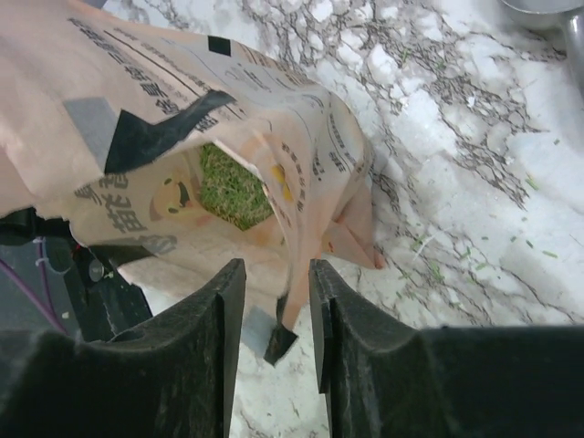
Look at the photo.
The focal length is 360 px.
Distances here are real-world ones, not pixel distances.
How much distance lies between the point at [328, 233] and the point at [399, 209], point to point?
66 millimeters
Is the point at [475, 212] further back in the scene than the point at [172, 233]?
yes
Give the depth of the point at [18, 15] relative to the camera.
171 millimeters
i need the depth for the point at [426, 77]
298 millimeters
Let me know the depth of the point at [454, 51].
289 millimeters
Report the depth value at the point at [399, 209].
301 millimeters
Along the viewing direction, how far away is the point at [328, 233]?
282 millimeters
